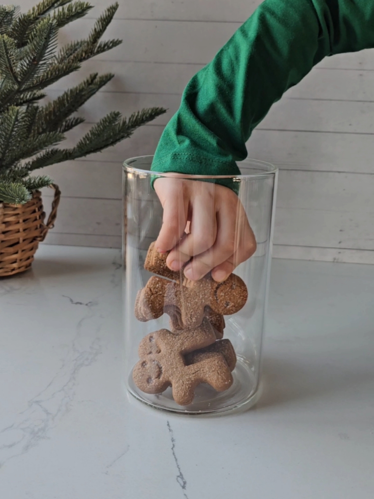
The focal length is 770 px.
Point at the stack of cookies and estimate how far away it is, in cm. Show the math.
Pixel: (186, 331)
Endpoints: (165, 254), (183, 404)
Size in the image = sqrt((183 - 165)^2 + (404 - 254)^2) = 151 px
Actual size ≈ 12.1 cm
Distance from the camera = focal length * actual size / size in the image = 770 * 12.1 / 151 = 61.7 cm
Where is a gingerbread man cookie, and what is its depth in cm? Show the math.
Pixel: (190, 299)
Endpoints: (135, 304), (247, 293)
Size in the image = sqrt((247 - 135)^2 + (304 - 293)^2) = 113 px
Actual size ≈ 9.0 cm
Distance from the camera = focal length * actual size / size in the image = 770 * 9.0 / 113 = 61.3 cm
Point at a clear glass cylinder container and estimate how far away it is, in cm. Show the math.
Pixel: (194, 304)
Endpoints: (192, 414), (198, 176)
Size in the image = sqrt((198 - 192)^2 + (414 - 176)^2) = 238 px
Actual size ≈ 19.5 cm
Distance from the camera = focal length * actual size / size in the image = 770 * 19.5 / 238 = 63.1 cm
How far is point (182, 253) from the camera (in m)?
0.600
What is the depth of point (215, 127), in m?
0.614
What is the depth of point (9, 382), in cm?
64.4
